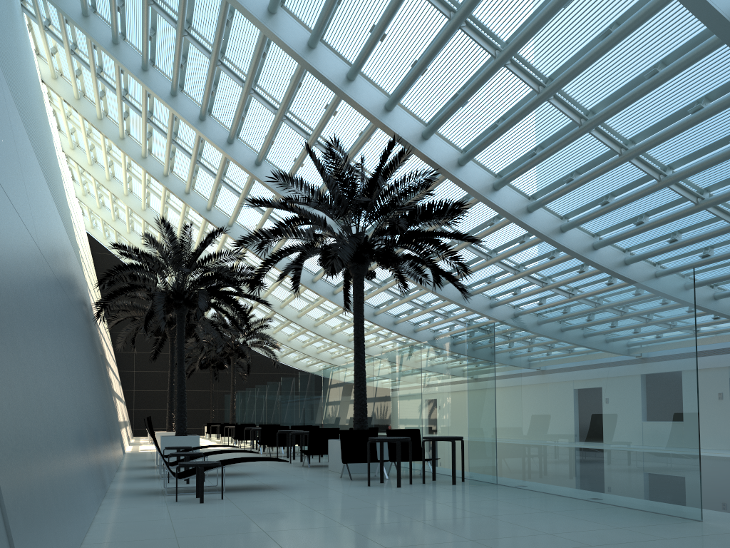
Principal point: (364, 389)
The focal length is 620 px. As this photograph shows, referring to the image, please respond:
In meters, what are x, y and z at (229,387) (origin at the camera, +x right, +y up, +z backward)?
(-9.19, 0.18, -42.04)

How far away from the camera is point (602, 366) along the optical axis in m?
7.80

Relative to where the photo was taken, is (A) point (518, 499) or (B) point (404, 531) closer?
(B) point (404, 531)

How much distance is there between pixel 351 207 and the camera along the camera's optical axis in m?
12.1

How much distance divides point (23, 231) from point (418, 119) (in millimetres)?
9221

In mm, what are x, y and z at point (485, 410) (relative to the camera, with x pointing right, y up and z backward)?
(1963, -339, -10094)

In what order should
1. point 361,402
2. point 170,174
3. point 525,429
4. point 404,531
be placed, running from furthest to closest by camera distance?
point 170,174
point 361,402
point 525,429
point 404,531

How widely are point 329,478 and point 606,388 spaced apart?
17.7 feet

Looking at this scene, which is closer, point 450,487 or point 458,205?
point 450,487

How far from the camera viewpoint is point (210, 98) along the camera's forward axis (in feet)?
56.1

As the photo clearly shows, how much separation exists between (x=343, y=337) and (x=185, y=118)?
15.5 meters

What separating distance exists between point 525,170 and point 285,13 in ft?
18.5

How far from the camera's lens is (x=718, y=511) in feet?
24.3

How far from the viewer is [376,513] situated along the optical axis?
715 cm

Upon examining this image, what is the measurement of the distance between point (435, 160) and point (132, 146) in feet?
47.2

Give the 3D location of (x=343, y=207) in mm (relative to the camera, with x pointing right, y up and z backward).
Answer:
(-405, 3508, -11959)

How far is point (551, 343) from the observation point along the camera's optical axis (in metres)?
8.79

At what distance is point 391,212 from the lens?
12.3 metres

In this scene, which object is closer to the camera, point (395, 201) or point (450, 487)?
point (450, 487)

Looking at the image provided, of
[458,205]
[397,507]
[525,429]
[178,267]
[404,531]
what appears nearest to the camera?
[404,531]

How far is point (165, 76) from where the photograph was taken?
17.4 meters

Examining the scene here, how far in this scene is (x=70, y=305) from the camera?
10728 mm

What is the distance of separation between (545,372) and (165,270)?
489 inches
